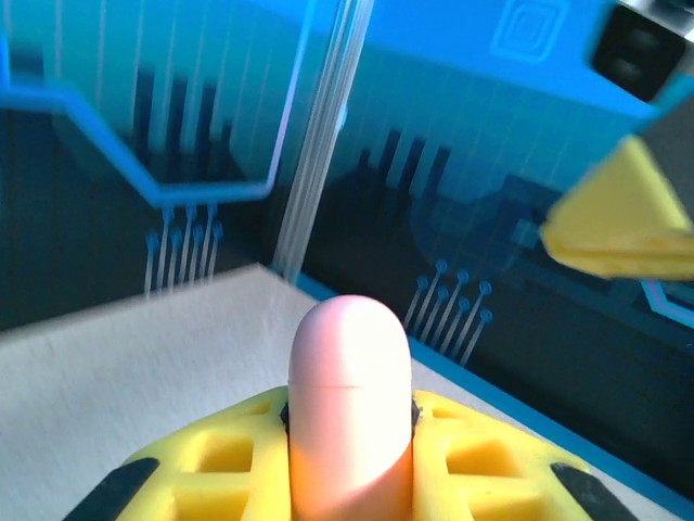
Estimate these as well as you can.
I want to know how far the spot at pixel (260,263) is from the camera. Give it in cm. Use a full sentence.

The estimated depth of the spot at pixel (260,263) from the camera is 76.6 cm.

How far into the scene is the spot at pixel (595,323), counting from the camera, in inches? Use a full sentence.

From the viewpoint of this photo, the spot at pixel (595,323) is 22.0 in away.

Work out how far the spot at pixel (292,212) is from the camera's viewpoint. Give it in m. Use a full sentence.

Measured from the camera, the spot at pixel (292,212) is 0.758 m away.

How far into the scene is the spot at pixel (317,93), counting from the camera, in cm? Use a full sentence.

Measured from the camera, the spot at pixel (317,93) is 68.4 cm away.

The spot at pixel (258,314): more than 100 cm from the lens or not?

No

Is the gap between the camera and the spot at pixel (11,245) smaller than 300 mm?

No

